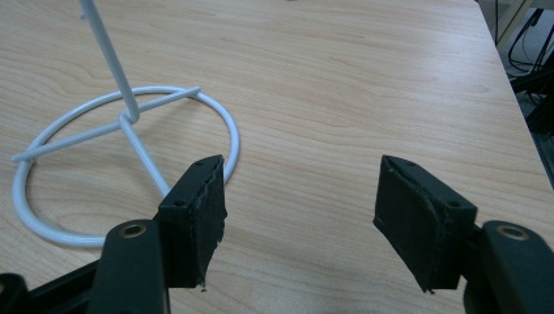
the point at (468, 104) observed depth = 9 inches
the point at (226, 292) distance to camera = 5 inches
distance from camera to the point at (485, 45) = 12 inches
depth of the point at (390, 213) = 4 inches
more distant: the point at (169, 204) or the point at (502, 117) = The point at (502, 117)
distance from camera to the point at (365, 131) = 8 inches
